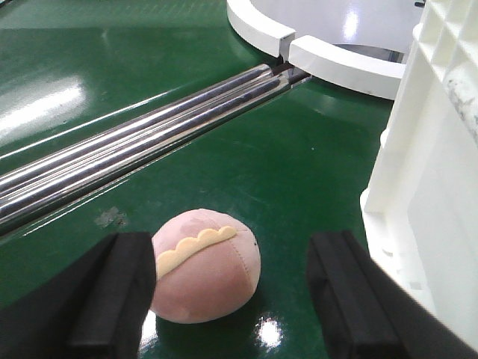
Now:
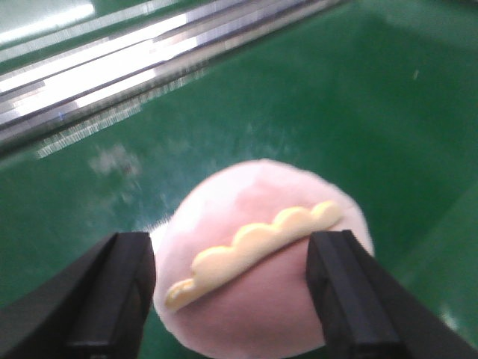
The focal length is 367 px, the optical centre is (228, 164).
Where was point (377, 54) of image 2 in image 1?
[288, 135]
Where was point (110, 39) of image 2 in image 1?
[105, 133]
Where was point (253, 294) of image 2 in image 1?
[187, 274]
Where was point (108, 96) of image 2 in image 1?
[106, 174]
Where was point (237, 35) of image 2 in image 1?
[195, 125]
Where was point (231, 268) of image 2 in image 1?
[175, 261]
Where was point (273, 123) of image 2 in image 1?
[217, 186]
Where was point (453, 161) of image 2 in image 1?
[330, 204]
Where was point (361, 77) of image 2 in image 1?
[276, 151]
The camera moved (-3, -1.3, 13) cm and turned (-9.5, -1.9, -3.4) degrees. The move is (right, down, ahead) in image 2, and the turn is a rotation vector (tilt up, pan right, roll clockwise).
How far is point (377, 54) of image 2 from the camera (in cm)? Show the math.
Match in image 1: (288, 135)
Lens distortion: small
Without the rotation = (288, 135) rotated by (9.5, 1.9, 3.4) degrees = (306, 76)
Disparity in x = 306 − 377 = -71 px
Pixels from centre = 306 − 228 = 78 px
Depth = (focal length × move right − pixels from centre × move ahead) ÷ disparity = (367 × (-3) − 78 × 13) ÷ (-71) = (-1101 − 1014) ÷ (-71) = -2115 ÷ (-71) = 29.8 cm
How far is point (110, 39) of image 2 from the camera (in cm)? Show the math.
Match in image 1: (105, 133)
Lens distortion: small
Without the rotation = (105, 133) rotated by (9.5, 1.9, 3.4) degrees = (119, 64)
Disparity in y = 64 − 39 = 25 px
Pixels from centre = 64 − 164 = -100 px
Depth = (focal length × move down − pixels from centre × move ahead) ÷ disparity = (367 × (-1.3) − (-100) × 13) ÷ 25 = (-477.1 − (-1300)) ÷ 25 = 822.9 ÷ 25 = 32.9 cm
